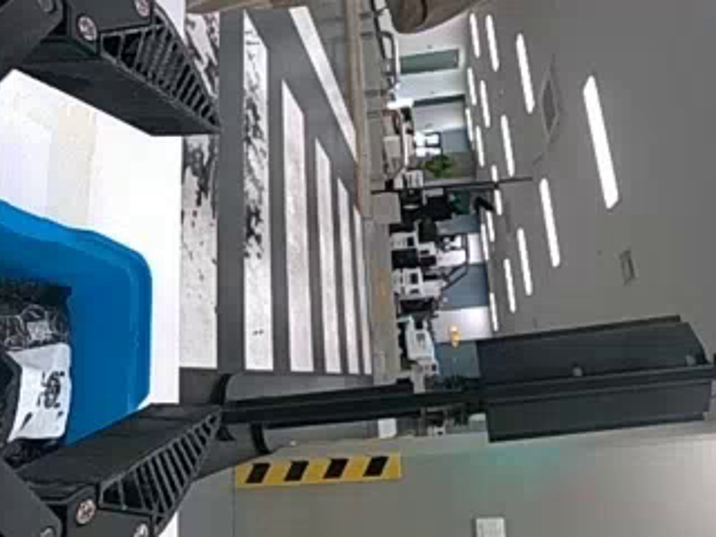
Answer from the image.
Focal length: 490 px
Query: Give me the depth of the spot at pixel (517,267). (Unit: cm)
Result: Roughly 593.6 cm.
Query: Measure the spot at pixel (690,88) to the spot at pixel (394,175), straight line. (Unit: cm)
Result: Roughly 370.7 cm.
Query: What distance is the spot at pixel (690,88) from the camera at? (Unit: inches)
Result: Roughly 108.6 in.
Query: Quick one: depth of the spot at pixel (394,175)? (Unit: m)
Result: Roughly 6.135 m.
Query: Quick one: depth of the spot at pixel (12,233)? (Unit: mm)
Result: Roughly 306 mm.
